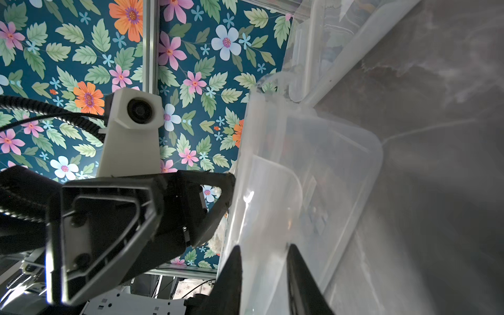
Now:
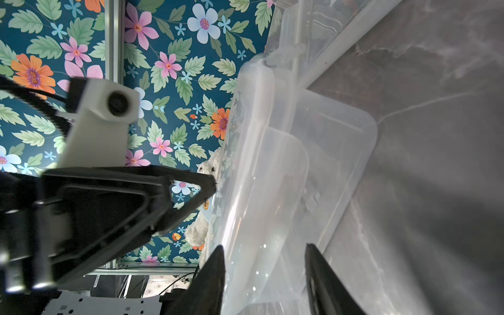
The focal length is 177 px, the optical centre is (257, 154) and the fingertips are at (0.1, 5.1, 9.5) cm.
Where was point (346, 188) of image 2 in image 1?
[352, 213]
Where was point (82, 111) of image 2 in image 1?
[109, 123]
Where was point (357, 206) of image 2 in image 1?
[361, 234]
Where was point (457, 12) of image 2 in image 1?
[458, 30]
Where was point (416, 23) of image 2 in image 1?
[418, 40]
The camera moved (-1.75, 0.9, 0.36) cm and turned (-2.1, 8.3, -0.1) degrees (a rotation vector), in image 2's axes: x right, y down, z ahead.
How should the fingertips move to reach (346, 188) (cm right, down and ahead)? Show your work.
Same point in image 1: (352, 213)
Lens distortion: small
Corrected for the turn = (352, 213) rotated by (2.1, -8.3, 0.1) degrees = (320, 203)
Disparity in x = 320 - 346 = -26 px
Pixels from centre = 320 - 257 = 63 px
Depth = (focal length * move right - pixels from centre * move ahead) / disparity = (177 * (-1.75) - 63 * 0.36) / (-26) = (-309.75 - 22.68) / (-26) = -332.43 / (-26) = 12.8 cm
Right of the camera ~ 6.4 cm
Down from the camera ~ 2.3 cm
Offset = (right, down, depth) - fingertips = (6.4, 2.3, 12.8) - (0.1, 5.1, 9.5) = (6.3, -2.8, 3.3) cm
Would closing now pinch that exact spot? no
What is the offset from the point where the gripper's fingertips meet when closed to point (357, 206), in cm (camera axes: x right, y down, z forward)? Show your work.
Same point in image 1: (361, 234)
Lens distortion: small
Corrected for the turn = (361, 234) rotated by (2.1, -8.3, 0.1) degrees = (328, 221)
Disparity in x = 328 - 357 = -29 px
Pixels from centre = 328 - 257 = 71 px
Depth = (focal length * move right - pixels from centre * move ahead) / disparity = (177 * (-1.75) - 71 * 0.36) / (-29) = (-309.75 - 25.56) / (-29) = -335.31 / (-29) = 11.6 cm
Right of the camera = (x - centre x) * depth / focal length = (357 - 257) * 11.6 / 177 = 6.6 cm
Down from the camera = (y - centre y) * depth / focal length = (206 - 154) * 11.6 / 177 = 3.4 cm
Offset = (right, down, depth) - fingertips = (6.6, 3.4, 11.6) - (0.1, 5.1, 9.5) = (6.5, -1.7, 2.1) cm
Would closing now pinch that exact spot? no
